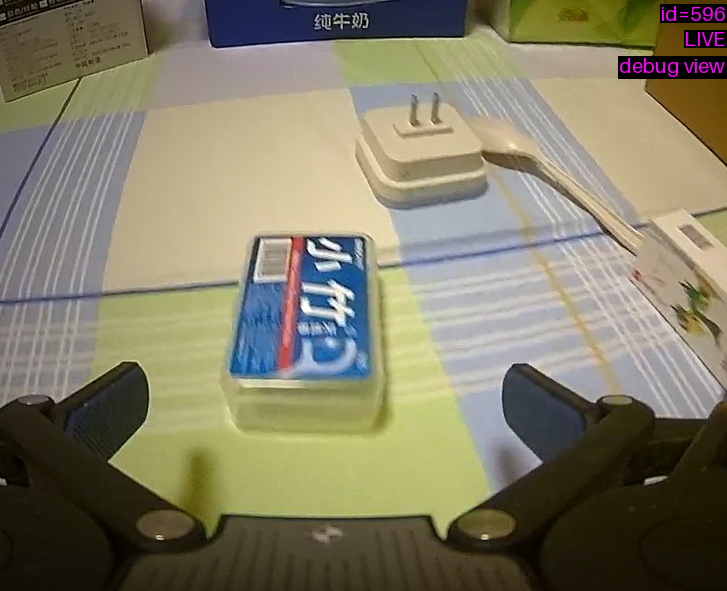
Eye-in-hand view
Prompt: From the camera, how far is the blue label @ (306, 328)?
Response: approximately 19.3 cm

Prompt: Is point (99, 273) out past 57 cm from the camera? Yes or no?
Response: no

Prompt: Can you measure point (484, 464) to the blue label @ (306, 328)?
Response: approximately 8.1 cm

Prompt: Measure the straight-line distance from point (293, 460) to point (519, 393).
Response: approximately 9.4 cm

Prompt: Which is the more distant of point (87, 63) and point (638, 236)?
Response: point (87, 63)

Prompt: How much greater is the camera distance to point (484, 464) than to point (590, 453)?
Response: approximately 10.9 cm

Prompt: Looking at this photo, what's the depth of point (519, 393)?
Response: approximately 12.9 cm

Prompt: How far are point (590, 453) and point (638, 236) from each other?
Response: approximately 23.1 cm

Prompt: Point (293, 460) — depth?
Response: approximately 18.9 cm

